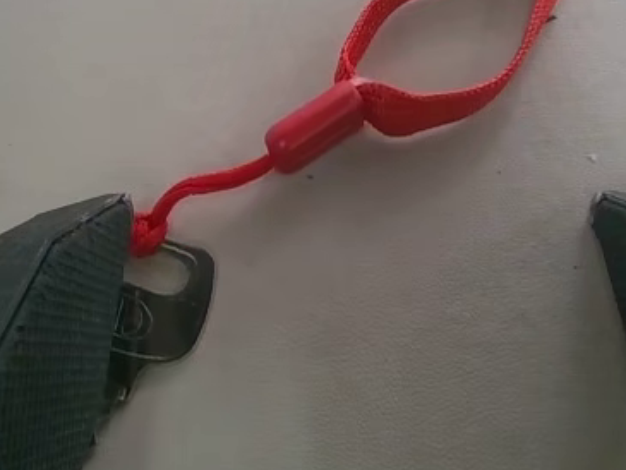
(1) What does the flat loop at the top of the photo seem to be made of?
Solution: It seems to be made of woven fabric webbing.
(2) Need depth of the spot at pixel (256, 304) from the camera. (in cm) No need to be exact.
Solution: 10
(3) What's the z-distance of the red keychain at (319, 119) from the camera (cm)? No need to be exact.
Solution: 10
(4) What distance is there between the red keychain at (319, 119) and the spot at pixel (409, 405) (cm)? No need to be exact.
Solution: 4
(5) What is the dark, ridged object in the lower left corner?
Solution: It looks like one of the gripper's fingers.
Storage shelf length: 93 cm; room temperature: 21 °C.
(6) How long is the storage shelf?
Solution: The storage shelf is 93 cm long.
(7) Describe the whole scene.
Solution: A red strap with a cord and a small cylindrical piece lies on a pale, lightly textured surface, and the cord leads to a flat dark piece with an opening in it. A dark, ridged gripper finger covers the lower left corner, and part of another finger shows at the right edge.
